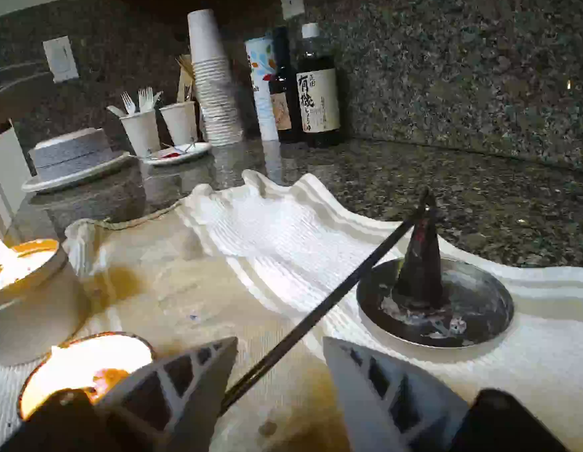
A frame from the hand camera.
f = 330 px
Seen from the camera, the spot at column 330, row 41 lies at a depth of 59.2 centimeters.
The camera sees the silver tin candle at column 16, row 309 at a depth of 16.0 centimeters.
From where the picture was taken, the small blue patterned bowl candle at column 90, row 360 is about 13.1 centimeters away.
Seen from the camera, the spot at column 225, row 292 lies at a depth of 21.5 centimeters.
Measured from the camera, the metal dish at column 477, row 309 is 16.6 centimeters away.
From where the picture was taken, the spot at column 47, row 56 is about 74.1 centimeters away.
The camera sees the spot at column 322, row 24 at a depth of 59.0 centimeters.
From the lens, the spot at column 404, row 207 is about 31.6 centimeters away.
